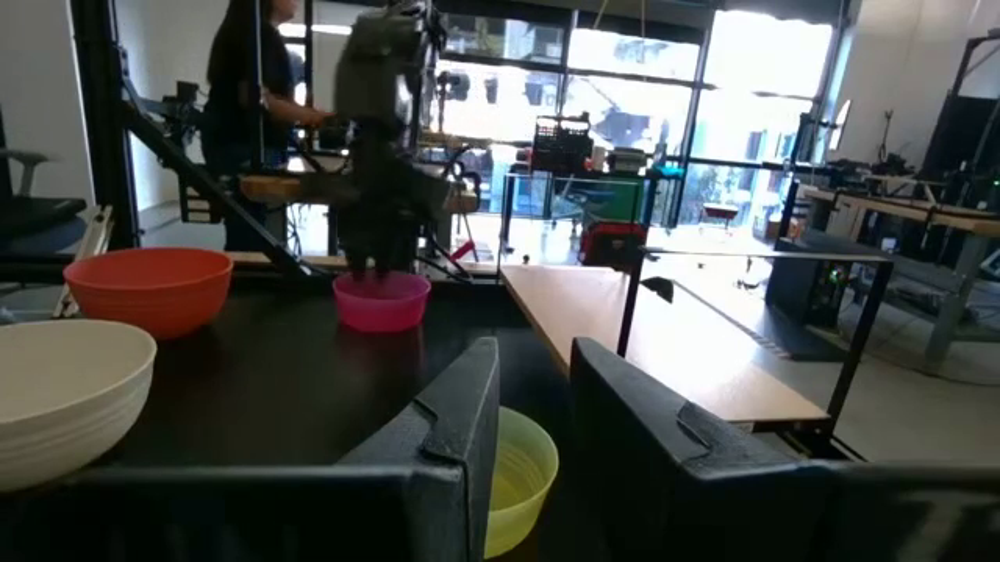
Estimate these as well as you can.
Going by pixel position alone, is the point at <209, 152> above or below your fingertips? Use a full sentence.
The point at <209, 152> appears above the fingertips in the picture.
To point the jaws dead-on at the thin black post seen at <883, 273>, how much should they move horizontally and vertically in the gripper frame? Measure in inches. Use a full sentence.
The in-plane displacement from the gripper axis to the thin black post seen at <883, 273> amounts to 11.2 in right and 2.9 in down.
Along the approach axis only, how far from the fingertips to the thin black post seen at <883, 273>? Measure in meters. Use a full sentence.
Projected onto the approach axis, the distance from the fingertips to the thin black post seen at <883, 273> comes to 0.267 m.
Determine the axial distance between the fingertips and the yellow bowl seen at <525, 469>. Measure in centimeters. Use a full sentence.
Moving straight along its axis, the tool tip reaches the level of the yellow bowl seen at <525, 469> after 17.7 cm.
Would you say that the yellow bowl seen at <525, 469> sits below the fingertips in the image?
Yes.
